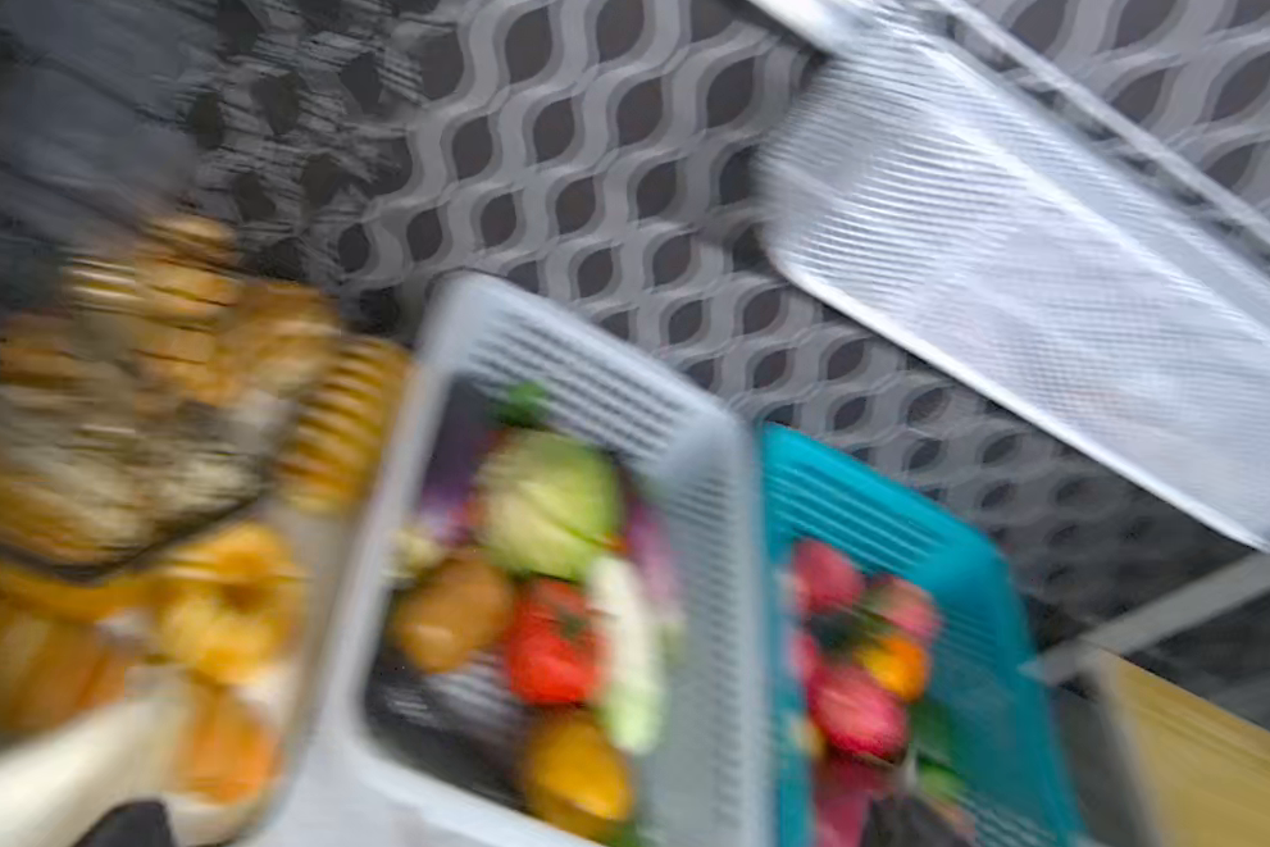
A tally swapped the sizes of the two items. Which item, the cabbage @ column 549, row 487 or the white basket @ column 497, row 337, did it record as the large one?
the cabbage

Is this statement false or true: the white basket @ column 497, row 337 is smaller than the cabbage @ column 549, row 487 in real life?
false

